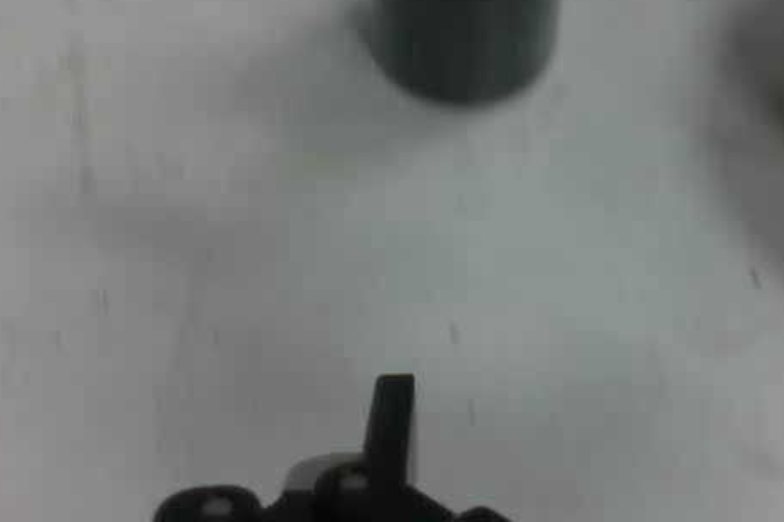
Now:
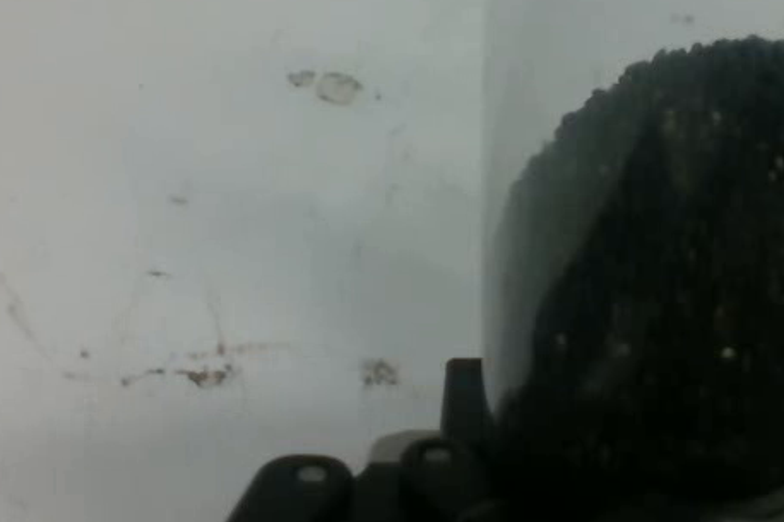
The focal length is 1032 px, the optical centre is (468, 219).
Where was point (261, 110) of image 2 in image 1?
out of view
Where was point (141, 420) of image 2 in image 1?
out of view
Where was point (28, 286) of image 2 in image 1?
out of view
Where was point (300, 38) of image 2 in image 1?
out of view
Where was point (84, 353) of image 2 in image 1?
out of view
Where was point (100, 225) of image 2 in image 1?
out of view
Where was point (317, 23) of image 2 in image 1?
out of view
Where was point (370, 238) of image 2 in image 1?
out of view
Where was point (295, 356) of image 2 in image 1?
out of view
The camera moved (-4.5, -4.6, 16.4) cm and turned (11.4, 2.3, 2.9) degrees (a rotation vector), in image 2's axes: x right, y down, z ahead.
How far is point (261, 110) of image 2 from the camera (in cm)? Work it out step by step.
Same point in image 1: out of view, so can't triangulate
Depth by eye ≈ 27.3 cm
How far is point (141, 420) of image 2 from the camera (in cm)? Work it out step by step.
Same point in image 1: out of view, so can't triangulate
Depth by eye ≈ 20.9 cm
